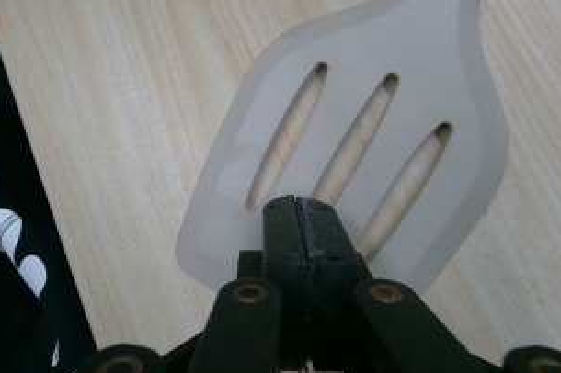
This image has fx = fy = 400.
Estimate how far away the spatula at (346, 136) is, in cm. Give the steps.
Physical span ≈ 8.1 cm
Opposite edges: (219, 134), (506, 139)
Apparent span = √((506 − 219)² + (139 − 134)²) = 287 px
Depth = focal length × physical span ÷ apparent span = 400 × 8.1 ÷ 287 = 11.3 cm
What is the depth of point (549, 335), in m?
0.102
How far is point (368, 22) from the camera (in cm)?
11.9
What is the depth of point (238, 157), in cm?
11.9
